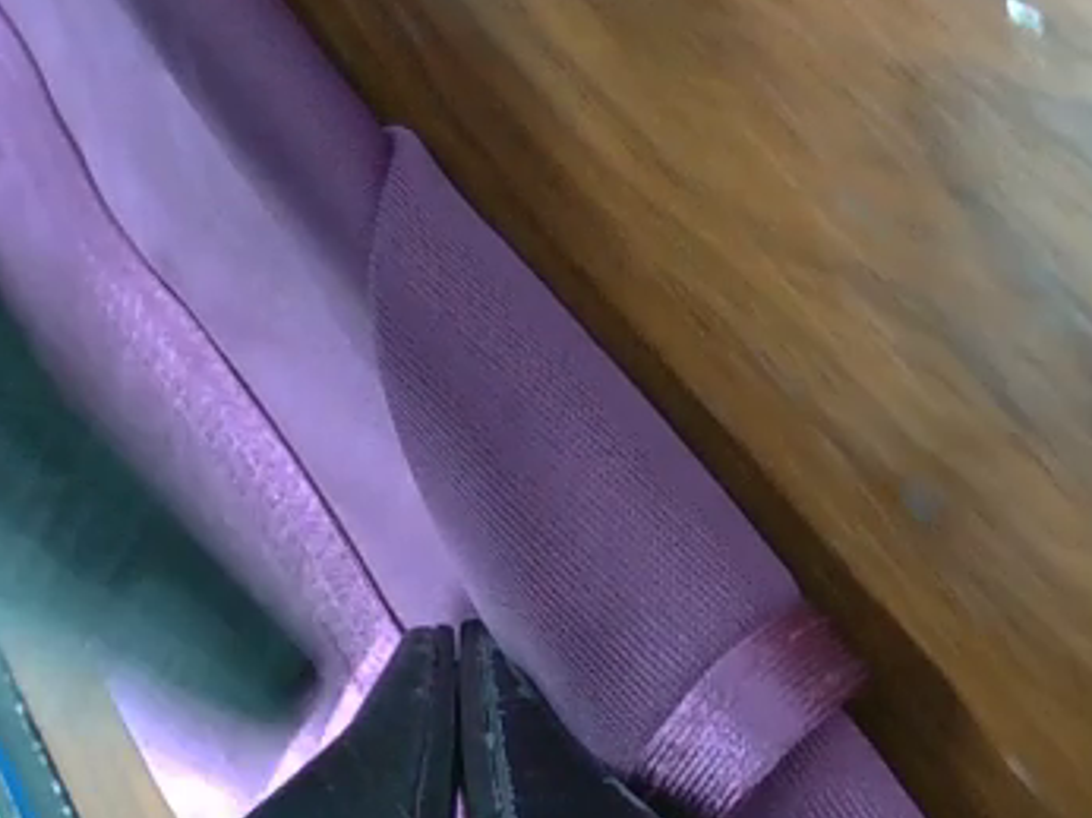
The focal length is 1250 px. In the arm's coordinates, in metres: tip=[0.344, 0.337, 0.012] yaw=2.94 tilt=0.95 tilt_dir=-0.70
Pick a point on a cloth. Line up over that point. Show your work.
Cloth: pixel (250, 270)
Spot straight below the gripper: (499, 636)
Error right in the image ≈ -0.039 m
Error up in the image ≈ 0.039 m
Image right, in the arm's axes = (cos(yaw), sin(yaw)) = (cos(2.94), sin(2.94)) = (-0.980, 0.200)
Image up, in the arm's axes = (-sin(yaw), cos(yaw)) = (-0.200, -0.980)
Move = error right × image right + error up × image up = -0.039 × (-0.980, 0.200) + 0.039 × (-0.200, -0.980) = (0.030, -0.046) m
New position = tip + move = (0.344, 0.337) + (0.030, -0.046) = (0.374, 0.291) m
Length of the move = √(0.030² + (-0.046)²) = 0.055 m
Lined up to begin with (within 0.02 m)? 0.055 ≥ 0.02, so no
